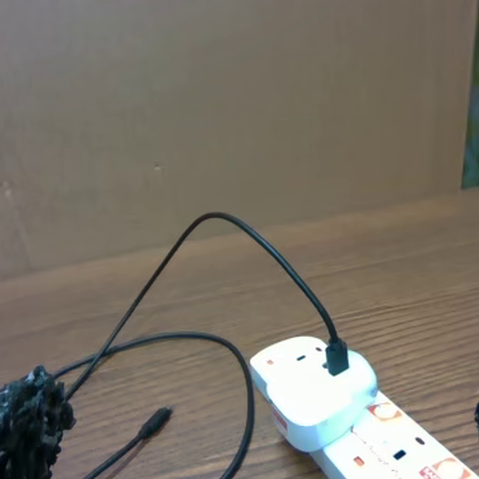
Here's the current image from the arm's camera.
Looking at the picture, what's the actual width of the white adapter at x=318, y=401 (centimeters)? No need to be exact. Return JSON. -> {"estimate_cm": 7}
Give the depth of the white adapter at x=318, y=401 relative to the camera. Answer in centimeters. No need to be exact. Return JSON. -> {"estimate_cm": 26}
